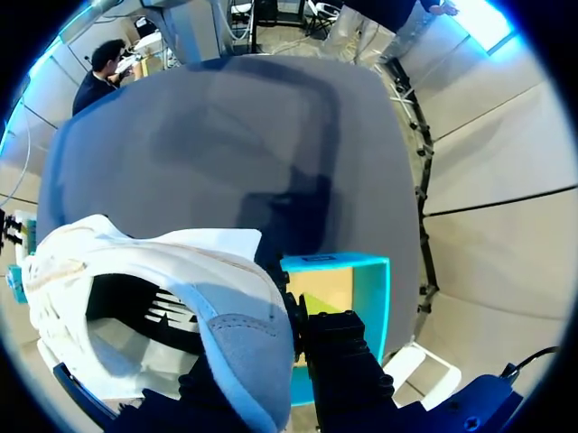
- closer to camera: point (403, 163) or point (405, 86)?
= point (403, 163)
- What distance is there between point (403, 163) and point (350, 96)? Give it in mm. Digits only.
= 262
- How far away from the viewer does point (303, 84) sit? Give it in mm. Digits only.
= 459
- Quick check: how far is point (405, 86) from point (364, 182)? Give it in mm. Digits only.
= 2040
